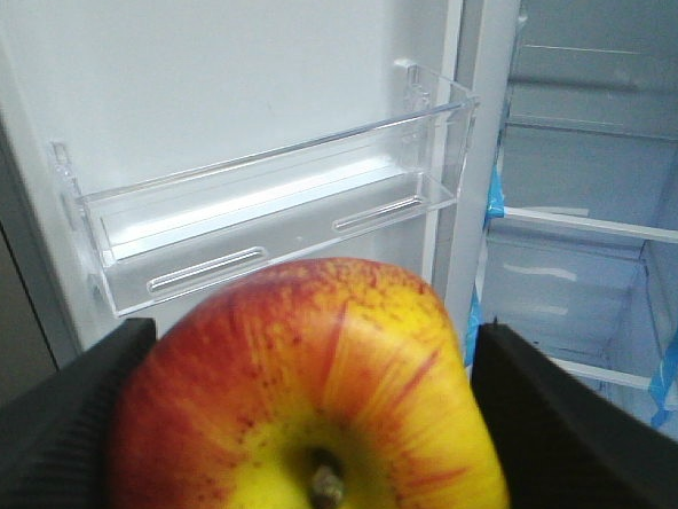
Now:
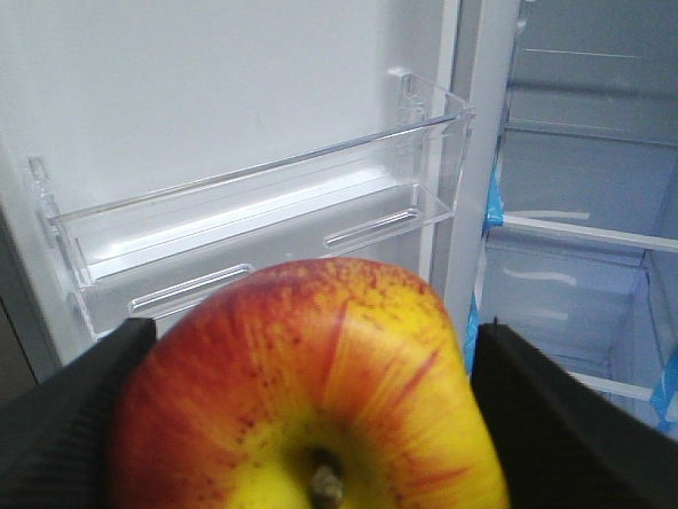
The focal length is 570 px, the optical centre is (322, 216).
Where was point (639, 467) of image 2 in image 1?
on the gripper
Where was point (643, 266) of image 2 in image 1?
[641, 259]
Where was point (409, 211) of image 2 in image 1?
[414, 198]
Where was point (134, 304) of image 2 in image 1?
[153, 284]
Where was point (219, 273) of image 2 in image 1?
[233, 255]
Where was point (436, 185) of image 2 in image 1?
[441, 172]
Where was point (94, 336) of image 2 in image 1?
[114, 316]
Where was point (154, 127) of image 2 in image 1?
[170, 115]
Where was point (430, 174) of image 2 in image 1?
[434, 163]
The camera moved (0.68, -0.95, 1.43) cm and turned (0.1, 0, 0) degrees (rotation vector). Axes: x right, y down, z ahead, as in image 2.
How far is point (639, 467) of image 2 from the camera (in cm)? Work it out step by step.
Same point in image 1: it moves with the camera, so can't triangulate
Depth by eye ~ 7.0 cm
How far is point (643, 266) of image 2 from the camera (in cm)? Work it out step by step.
Same point in image 1: (641, 259)
Lens distortion: small
Corrected for the turn = (641, 259) rotated by (-0.1, 0, 0) degrees = (641, 260)
Shift in y = 260 - 266 = -6 px, too small to triangulate
Depth by eye ~ 102.8 cm
